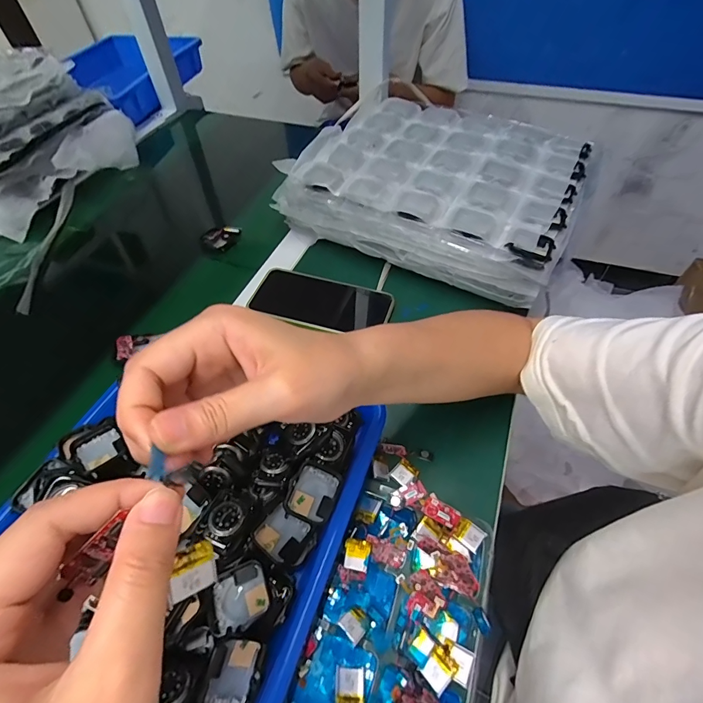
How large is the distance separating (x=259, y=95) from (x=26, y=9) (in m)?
0.721

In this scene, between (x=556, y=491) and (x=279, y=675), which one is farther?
(x=556, y=491)

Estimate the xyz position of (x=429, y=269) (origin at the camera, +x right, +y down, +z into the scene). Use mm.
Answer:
(90, -94, 457)

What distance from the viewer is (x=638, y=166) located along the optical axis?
2.865 feet

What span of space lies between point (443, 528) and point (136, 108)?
901 millimetres

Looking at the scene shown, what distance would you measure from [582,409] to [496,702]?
278 mm

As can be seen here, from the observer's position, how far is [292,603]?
0.901 feet

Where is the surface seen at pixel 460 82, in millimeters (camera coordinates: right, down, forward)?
(226, -556, 821)

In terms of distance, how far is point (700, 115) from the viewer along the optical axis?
705 millimetres

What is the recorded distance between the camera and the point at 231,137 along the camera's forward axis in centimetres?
81.9

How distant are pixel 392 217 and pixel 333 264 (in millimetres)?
111

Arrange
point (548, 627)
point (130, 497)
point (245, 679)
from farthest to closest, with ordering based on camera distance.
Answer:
point (548, 627) > point (245, 679) > point (130, 497)

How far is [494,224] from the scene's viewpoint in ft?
1.369

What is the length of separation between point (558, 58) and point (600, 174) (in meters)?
0.268

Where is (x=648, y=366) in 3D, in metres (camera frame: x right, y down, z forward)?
(0.176, 0.009, 0.235)

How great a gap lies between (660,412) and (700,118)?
0.796 metres

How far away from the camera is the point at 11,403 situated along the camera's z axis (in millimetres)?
915

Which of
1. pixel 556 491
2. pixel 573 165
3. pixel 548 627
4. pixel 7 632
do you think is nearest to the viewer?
pixel 7 632

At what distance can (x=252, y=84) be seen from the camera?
1.143 meters

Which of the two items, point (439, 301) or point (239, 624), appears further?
point (439, 301)

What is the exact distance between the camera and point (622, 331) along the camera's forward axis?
0.264 meters

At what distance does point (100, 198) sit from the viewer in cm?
66.7

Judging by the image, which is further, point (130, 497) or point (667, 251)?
point (667, 251)
